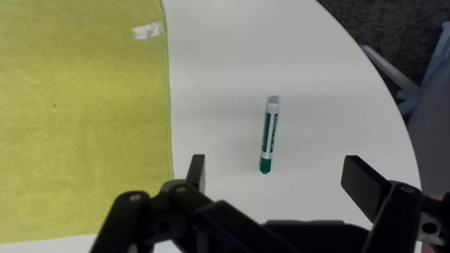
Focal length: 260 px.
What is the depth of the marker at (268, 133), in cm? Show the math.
Physical span ≈ 13.4 cm
Edge pixels: (263, 173), (274, 95)
Span in the image = √((274 - 263)² + (173 - 95)²) = 79 px
Depth = focal length · physical span / span in the image = 260 · 13.4 / 79 = 44.1 cm
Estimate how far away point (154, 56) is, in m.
0.363
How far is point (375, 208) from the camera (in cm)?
12.8
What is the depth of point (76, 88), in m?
0.364
